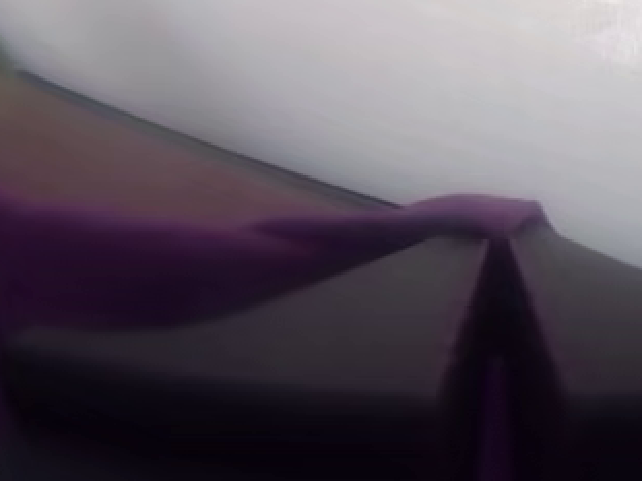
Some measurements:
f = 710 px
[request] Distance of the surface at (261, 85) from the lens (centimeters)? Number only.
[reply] 75.6
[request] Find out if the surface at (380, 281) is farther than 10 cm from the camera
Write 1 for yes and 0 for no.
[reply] 0
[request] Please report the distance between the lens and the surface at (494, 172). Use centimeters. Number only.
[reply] 65.6
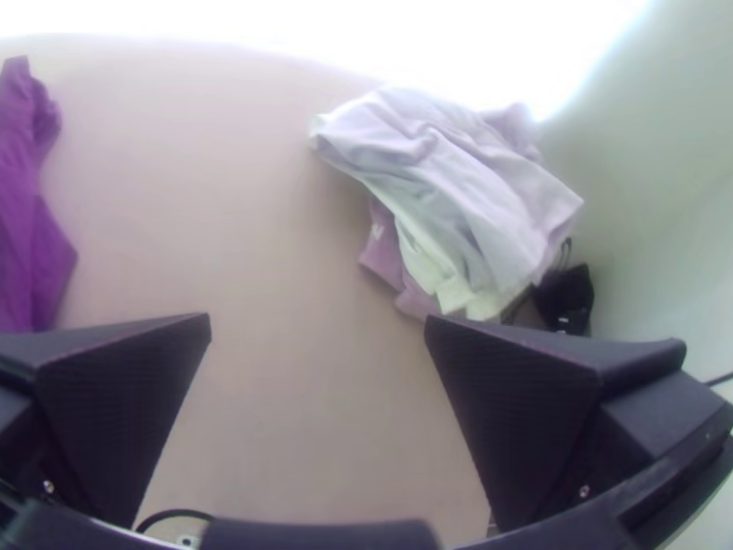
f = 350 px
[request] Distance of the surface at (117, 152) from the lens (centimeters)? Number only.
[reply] 31.4
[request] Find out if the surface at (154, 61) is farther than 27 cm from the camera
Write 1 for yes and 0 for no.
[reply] 1
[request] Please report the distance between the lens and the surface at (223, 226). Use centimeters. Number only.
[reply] 33.1
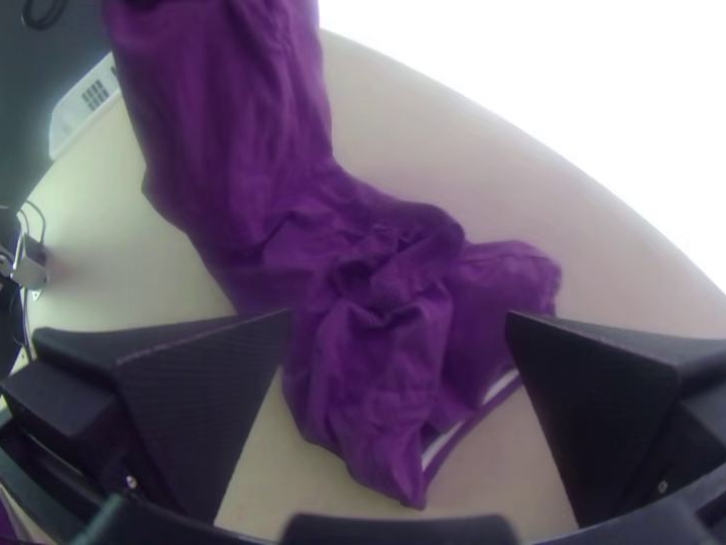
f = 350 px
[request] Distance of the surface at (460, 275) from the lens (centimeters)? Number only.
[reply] 26.9
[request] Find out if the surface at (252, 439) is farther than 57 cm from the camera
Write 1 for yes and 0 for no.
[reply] 0
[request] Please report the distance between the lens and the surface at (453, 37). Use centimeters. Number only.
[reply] 50.3
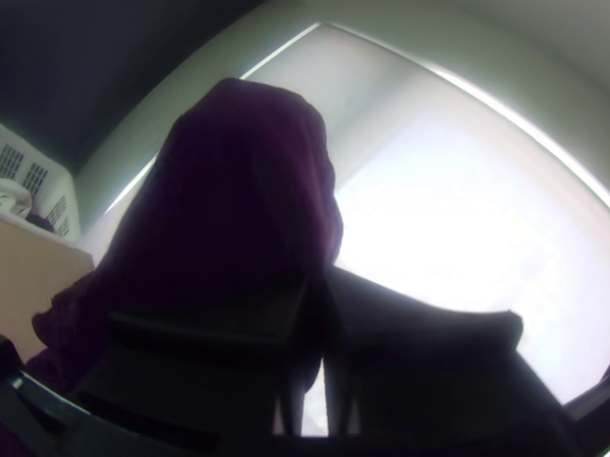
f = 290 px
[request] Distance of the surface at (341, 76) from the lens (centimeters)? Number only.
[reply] 93.8
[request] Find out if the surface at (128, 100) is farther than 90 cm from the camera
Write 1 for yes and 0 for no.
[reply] 1
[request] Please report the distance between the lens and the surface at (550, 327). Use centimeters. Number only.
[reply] 48.5
